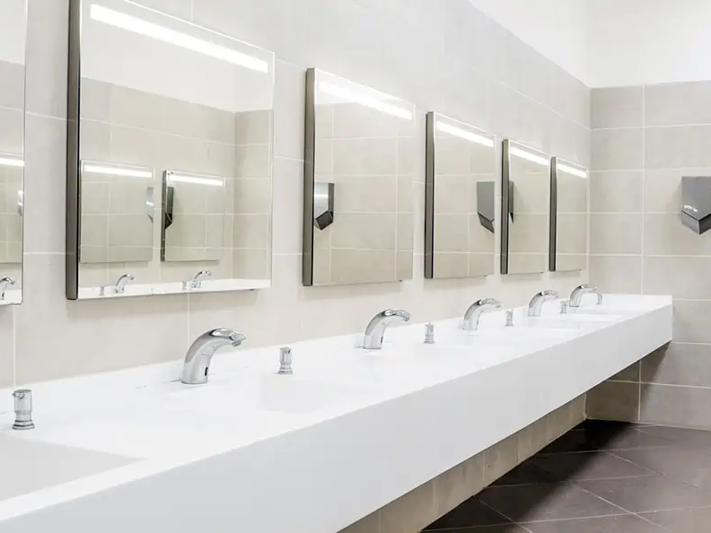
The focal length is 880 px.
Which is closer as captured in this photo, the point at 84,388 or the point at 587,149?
the point at 84,388

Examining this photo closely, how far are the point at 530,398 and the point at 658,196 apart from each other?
3.11m

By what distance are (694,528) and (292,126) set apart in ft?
7.34

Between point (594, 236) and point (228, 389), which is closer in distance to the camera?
point (228, 389)

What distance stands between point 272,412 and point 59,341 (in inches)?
18.9

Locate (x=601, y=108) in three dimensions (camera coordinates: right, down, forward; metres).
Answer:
(1.59, -1.02, 5.70)

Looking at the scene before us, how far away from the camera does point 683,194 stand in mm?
5380

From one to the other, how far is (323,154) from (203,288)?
28.0 inches

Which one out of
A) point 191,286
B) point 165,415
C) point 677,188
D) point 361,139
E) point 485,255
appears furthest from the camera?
point 677,188

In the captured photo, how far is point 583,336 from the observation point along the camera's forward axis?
132 inches

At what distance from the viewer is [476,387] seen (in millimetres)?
2406

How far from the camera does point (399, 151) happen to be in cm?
325

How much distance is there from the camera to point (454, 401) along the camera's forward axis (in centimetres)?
229

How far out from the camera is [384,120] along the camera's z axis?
3.15 metres

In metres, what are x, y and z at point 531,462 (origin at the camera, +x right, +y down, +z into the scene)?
(0.90, 1.00, 4.50)

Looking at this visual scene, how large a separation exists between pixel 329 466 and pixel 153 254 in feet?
2.37

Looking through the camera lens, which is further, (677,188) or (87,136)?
(677,188)

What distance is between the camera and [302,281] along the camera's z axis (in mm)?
2746

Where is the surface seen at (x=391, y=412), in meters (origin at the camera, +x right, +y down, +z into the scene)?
(0.08, 0.33, 1.99)

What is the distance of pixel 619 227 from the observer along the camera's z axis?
18.4 ft

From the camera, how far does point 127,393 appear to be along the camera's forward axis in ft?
6.66

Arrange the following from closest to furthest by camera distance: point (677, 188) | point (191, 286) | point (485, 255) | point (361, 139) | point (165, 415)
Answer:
point (165, 415) → point (191, 286) → point (361, 139) → point (485, 255) → point (677, 188)

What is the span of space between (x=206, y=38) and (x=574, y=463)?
10.2ft
